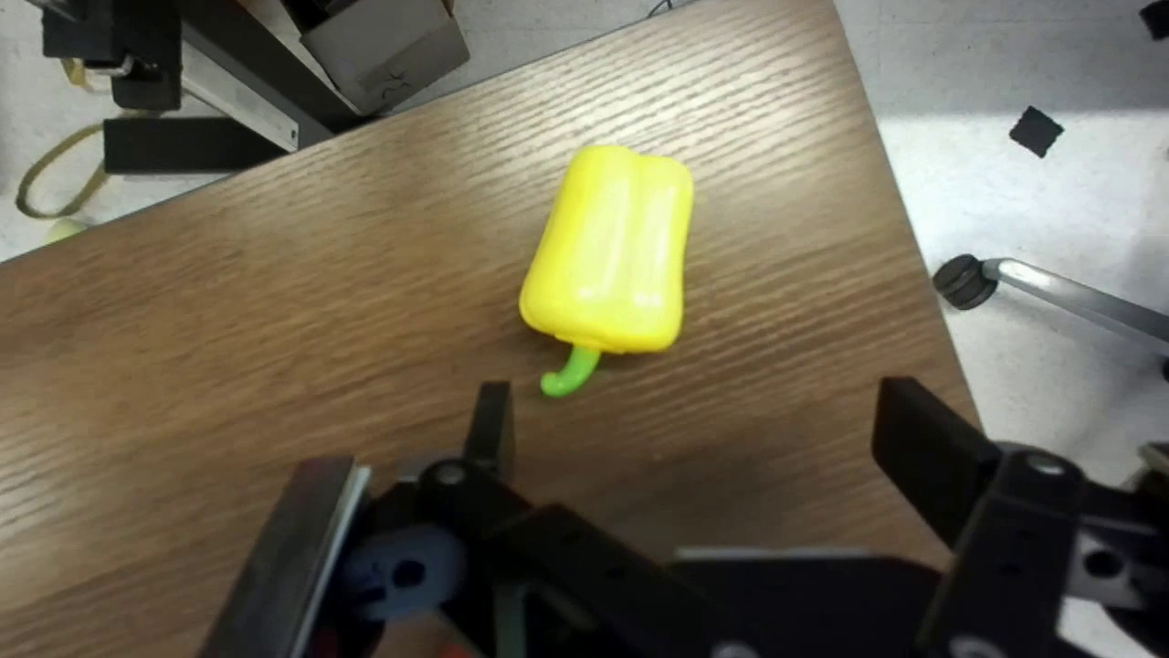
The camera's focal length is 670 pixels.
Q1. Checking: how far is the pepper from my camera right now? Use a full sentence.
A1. The pepper appears at a camera distance of 194mm.

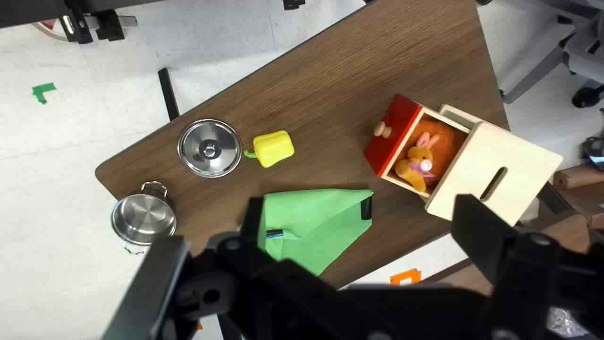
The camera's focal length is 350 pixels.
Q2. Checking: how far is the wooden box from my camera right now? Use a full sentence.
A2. The wooden box appears at a camera distance of 475mm.

